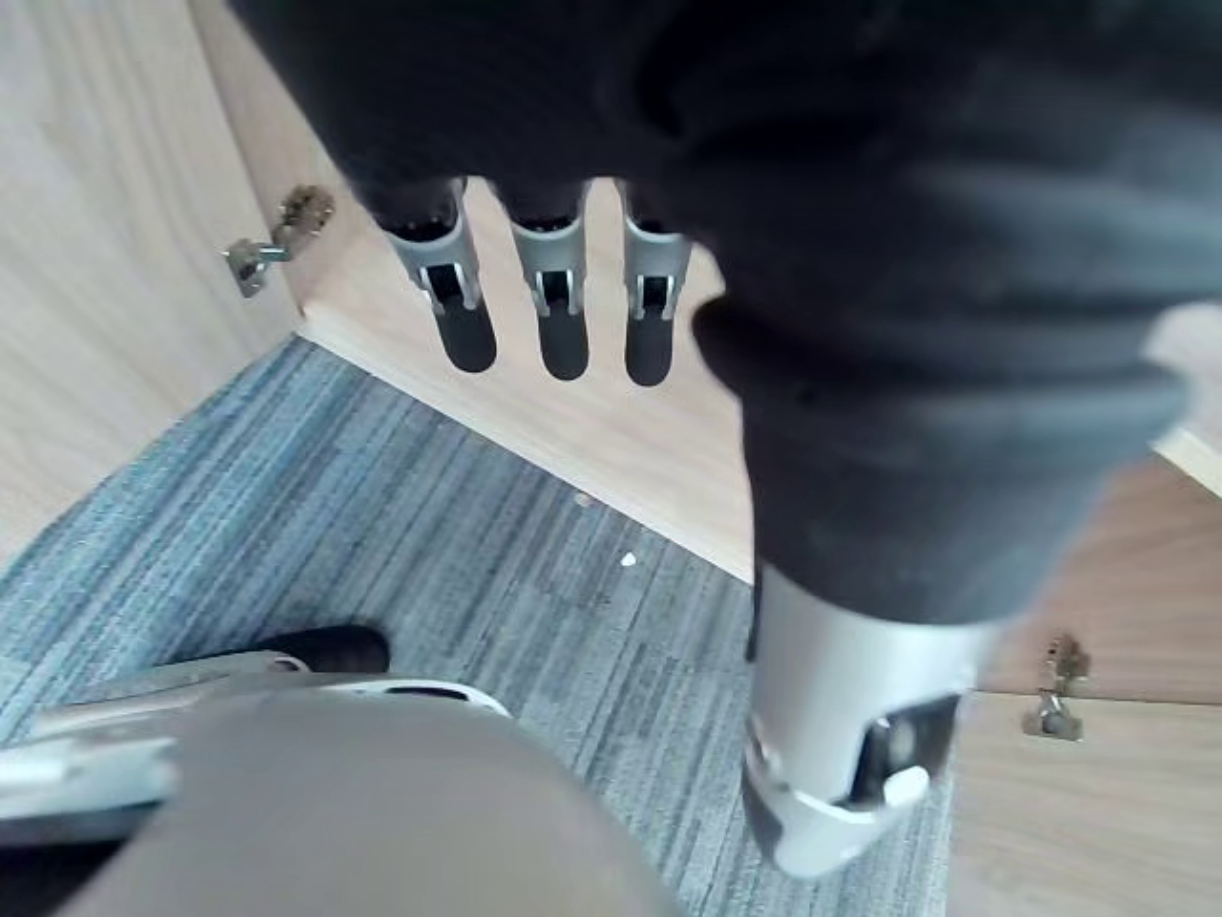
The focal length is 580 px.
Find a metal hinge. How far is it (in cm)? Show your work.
Location: (308, 209)
Endpoints: (235, 278), (326, 191)
Size in the image = √((326 - 235)² + (278 - 191)²) = 126 px
True size ≈ 10.1 cm
Distance from the camera = focal length · true size / size in the image = 580 · 10.1 / 126 = 46.5 cm
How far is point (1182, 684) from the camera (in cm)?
48.4
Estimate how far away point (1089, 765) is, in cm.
52.5
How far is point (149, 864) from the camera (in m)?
0.088
